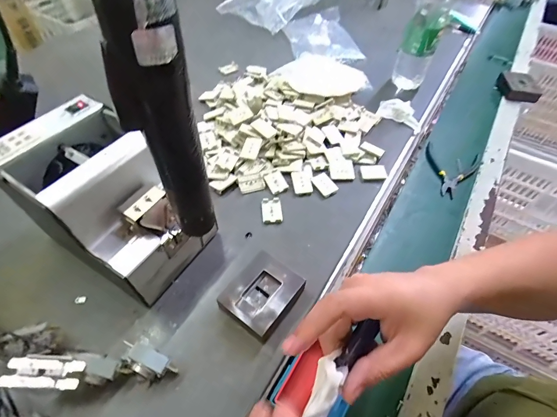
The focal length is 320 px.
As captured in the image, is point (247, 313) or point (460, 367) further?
point (460, 367)

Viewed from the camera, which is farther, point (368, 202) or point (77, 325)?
point (368, 202)

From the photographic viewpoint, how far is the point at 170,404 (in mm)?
303

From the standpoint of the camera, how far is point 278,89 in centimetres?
58.0

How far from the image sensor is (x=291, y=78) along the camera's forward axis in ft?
2.06

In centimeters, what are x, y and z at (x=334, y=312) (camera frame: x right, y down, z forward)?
(3.6, 6.8, 20.6)

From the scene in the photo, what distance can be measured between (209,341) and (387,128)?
462 millimetres

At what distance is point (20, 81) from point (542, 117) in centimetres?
164.0

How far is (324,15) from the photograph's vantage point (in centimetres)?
76.3

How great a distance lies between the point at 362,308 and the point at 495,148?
0.55m

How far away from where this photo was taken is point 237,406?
0.30m

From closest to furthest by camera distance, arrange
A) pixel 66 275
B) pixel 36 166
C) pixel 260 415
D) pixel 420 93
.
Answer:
pixel 260 415, pixel 36 166, pixel 66 275, pixel 420 93

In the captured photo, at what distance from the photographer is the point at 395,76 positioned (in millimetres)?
637

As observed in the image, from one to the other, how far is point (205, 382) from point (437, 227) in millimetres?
395

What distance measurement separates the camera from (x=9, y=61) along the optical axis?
384mm

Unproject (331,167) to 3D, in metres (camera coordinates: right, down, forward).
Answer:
(0.082, -0.064, 0.489)

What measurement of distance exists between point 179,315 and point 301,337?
0.684ft

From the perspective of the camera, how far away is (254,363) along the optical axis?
331 millimetres

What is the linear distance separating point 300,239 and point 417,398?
21.8 cm

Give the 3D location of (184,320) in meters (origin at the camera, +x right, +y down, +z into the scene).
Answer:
(-0.106, 0.127, 0.357)

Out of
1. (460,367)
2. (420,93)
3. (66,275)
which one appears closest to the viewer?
(66,275)

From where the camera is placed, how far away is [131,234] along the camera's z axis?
1.058 ft
